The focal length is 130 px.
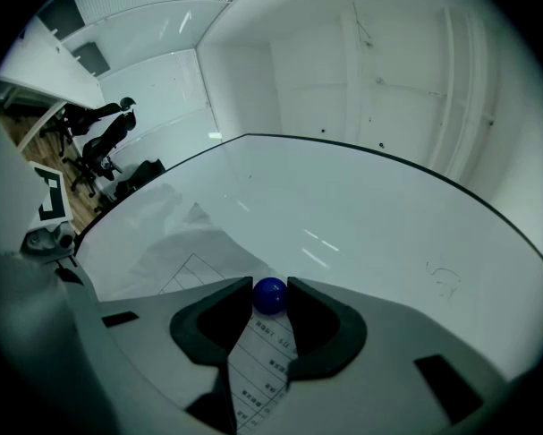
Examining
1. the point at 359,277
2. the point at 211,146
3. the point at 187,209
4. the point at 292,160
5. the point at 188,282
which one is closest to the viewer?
the point at 359,277

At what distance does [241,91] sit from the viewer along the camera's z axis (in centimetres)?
201.6

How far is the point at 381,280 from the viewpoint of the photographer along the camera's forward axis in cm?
9.3

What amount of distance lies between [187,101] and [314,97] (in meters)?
2.203

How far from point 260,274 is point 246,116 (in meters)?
3.145

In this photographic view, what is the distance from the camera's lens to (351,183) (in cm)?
19.6

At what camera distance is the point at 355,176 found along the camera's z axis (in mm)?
207

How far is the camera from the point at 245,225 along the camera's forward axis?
0.168 m

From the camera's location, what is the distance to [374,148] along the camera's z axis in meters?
1.609

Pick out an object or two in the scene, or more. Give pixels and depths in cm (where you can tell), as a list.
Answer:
- paper (267, 371)
- round blue magnet (270, 298): 10.0 cm
- faint scribble (442, 277)

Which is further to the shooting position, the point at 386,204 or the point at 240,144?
the point at 240,144

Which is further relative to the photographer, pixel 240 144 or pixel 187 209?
pixel 240 144

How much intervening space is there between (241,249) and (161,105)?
2799mm

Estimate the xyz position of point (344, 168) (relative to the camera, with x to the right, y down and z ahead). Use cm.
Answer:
(14.1, -9.2, 23.1)

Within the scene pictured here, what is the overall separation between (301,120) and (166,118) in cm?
247.4

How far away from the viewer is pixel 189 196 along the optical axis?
25.2 cm

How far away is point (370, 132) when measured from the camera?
4.976ft

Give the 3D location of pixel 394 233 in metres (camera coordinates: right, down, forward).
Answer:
(0.138, 0.019, 0.121)
